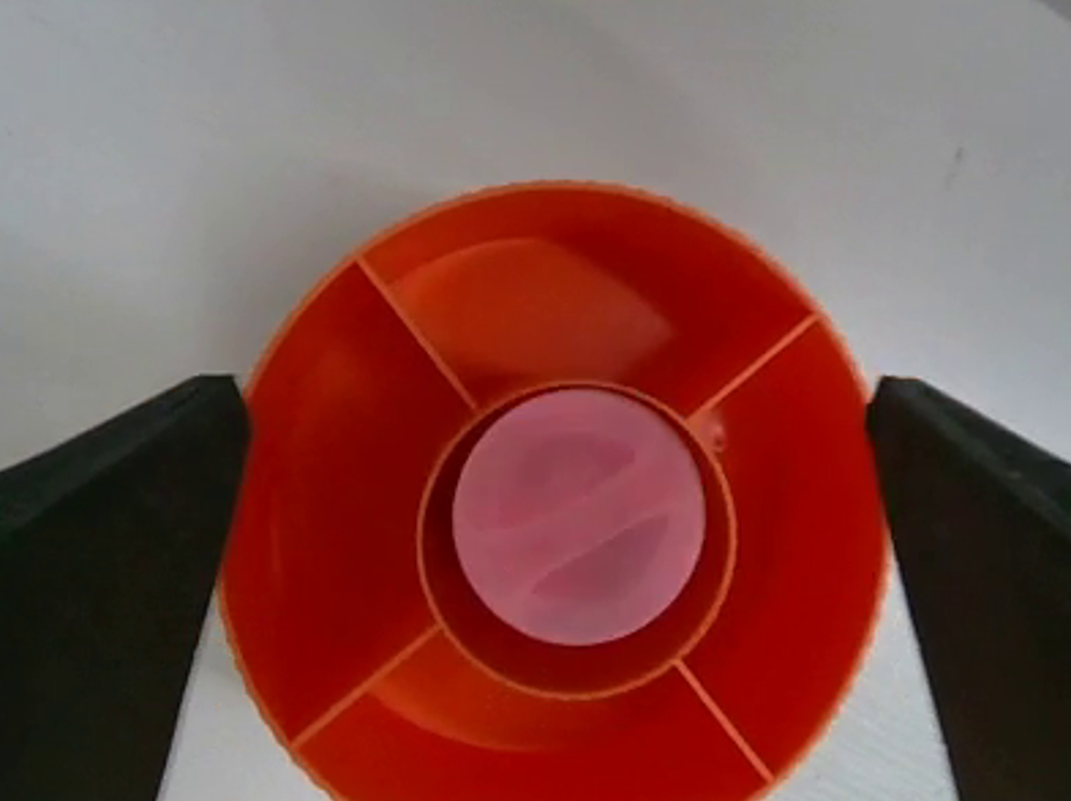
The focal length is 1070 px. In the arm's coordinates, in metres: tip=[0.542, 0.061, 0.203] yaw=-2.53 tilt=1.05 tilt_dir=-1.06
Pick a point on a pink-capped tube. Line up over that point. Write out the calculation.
Pink-capped tube: pixel (576, 516)
Going straight down, the gripper lands at: (524, 410)
Error right in the image ≈ 0.010 m
Error up in the image ≈ -0.019 m
Image right, in the arm's axes = (cos(yaw), sin(yaw)) = (cos(-2.53), sin(-2.53)) = (-0.819, -0.574)
Image up, in the arm's axes = (-sin(yaw), cos(yaw)) = (0.574, -0.819)
Move = error right · image right + error up · image up = 0.010 · (-0.819, -0.574) + (-0.019) · (0.574, -0.819) = (-0.019, 0.010) m
Target = tip + move = (0.542, 0.061) + (-0.019, 0.010) = (0.523, 0.071) m
Length of the move = √((-0.019)² + 0.010²) = 0.021 m
Lined up before the move (within 0.02 m)? 0.021 ≥ 0.02, so no
